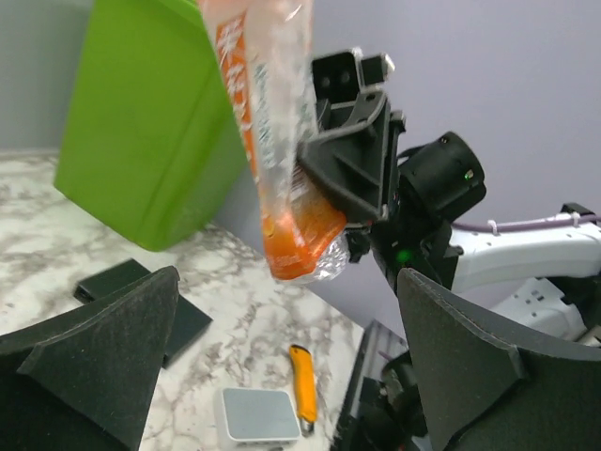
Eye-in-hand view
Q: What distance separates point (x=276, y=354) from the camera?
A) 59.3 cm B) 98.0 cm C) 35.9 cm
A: A
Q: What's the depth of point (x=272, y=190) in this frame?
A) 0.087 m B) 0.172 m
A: B
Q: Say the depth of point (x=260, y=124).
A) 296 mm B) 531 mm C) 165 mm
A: C
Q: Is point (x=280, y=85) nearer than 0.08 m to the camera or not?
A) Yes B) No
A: B
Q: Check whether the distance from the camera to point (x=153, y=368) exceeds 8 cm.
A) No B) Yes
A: B
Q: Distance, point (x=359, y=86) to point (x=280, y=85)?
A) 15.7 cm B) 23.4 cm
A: A
